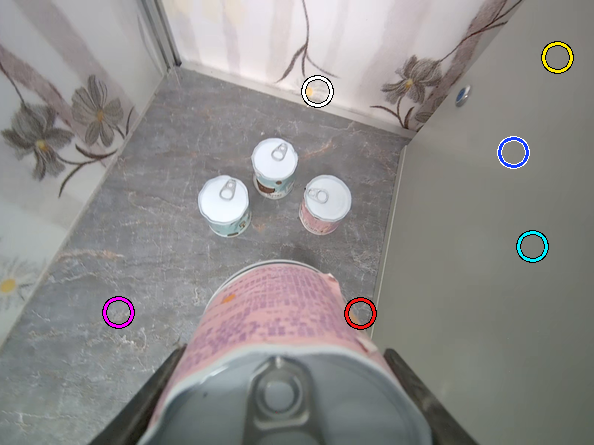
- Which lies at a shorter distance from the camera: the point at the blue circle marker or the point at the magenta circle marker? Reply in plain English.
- Going with the point at the blue circle marker.
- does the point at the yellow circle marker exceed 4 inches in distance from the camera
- yes
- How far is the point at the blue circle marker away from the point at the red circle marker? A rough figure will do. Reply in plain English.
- They're about 11 inches apart.
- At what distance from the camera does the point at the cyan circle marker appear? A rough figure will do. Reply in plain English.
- It's 7 inches away.
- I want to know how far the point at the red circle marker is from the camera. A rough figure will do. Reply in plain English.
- Estimated at 16 inches.
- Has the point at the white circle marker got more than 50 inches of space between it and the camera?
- no
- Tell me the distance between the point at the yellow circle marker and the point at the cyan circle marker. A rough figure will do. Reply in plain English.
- Around 6 inches.
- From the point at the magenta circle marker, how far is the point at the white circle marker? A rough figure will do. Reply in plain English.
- Best guess: 21 inches.
